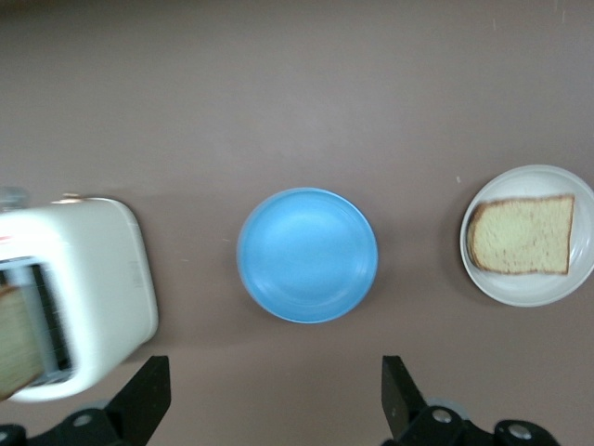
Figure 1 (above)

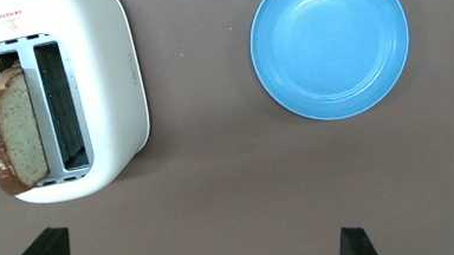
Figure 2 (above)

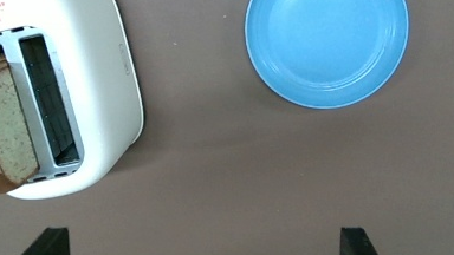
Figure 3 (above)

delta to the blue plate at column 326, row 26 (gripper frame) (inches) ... right: 4.9 / up: 2.9 / forward: 16.5
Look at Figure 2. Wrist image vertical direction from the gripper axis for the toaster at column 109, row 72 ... up
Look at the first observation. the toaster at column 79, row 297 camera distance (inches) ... 15.8
